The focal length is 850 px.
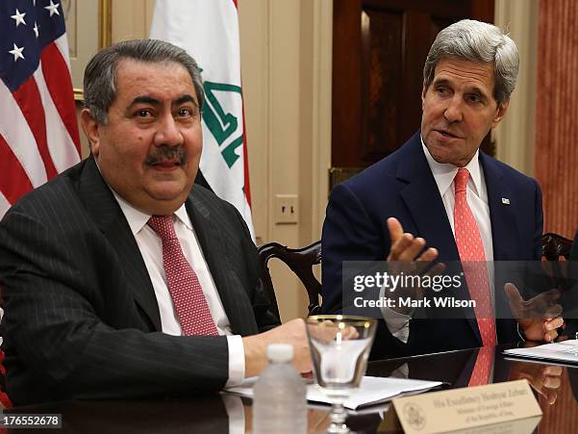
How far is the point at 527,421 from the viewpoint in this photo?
1.40 metres

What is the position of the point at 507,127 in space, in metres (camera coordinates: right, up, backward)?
(1.27, 0.52, -4.94)

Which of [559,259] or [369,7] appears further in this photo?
[369,7]

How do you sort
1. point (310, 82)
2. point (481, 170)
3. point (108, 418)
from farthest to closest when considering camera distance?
point (310, 82), point (481, 170), point (108, 418)

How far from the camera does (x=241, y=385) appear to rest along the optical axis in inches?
62.3

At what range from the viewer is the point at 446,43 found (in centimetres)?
248

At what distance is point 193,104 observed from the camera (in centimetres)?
190

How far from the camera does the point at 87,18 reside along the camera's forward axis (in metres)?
3.47

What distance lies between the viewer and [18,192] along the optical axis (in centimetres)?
291

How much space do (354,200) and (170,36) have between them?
1341 mm

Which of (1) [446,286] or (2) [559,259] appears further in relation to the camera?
(2) [559,259]

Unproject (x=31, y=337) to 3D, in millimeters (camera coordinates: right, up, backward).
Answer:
(-473, -220, -1553)

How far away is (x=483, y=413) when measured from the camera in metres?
1.30

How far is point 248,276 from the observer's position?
2135mm

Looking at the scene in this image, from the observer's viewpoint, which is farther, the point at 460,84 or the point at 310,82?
the point at 310,82

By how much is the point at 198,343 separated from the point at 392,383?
1.22 ft

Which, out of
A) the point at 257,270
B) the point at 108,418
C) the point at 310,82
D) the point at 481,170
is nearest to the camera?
the point at 108,418

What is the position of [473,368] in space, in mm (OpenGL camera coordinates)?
(404, -331, -1854)

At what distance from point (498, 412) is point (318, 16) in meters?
3.20

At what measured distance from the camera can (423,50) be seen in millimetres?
4859

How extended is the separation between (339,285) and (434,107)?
622 mm

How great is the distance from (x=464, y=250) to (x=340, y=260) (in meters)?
0.36

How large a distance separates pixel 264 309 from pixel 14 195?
1.19m
